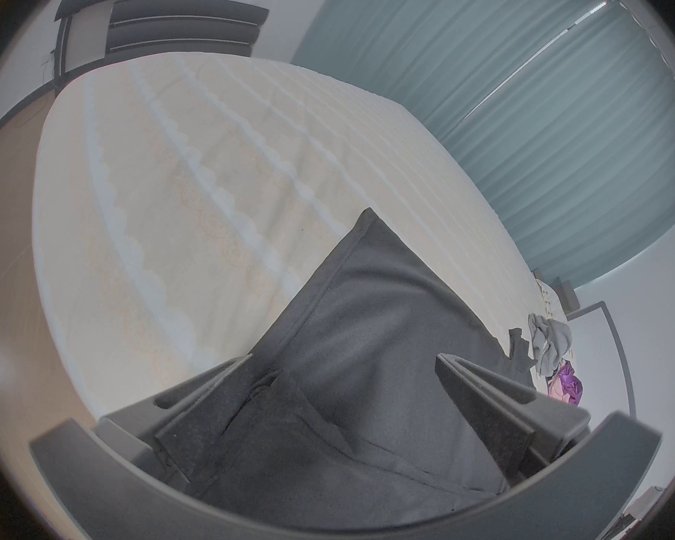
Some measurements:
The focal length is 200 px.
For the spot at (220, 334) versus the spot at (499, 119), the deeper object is the spot at (499, 119).
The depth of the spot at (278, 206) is 16.3 centimeters.
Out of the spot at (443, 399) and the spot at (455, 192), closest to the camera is the spot at (443, 399).
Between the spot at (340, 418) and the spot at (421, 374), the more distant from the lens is the spot at (421, 374).
